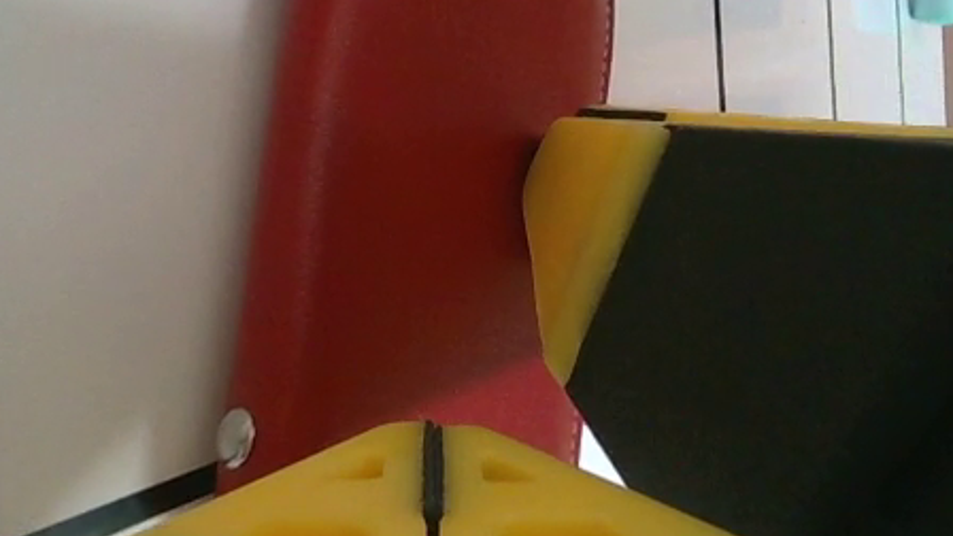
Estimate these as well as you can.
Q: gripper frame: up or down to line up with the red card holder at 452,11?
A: Up
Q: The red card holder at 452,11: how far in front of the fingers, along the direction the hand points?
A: ~56 mm
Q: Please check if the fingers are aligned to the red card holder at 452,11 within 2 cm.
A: No
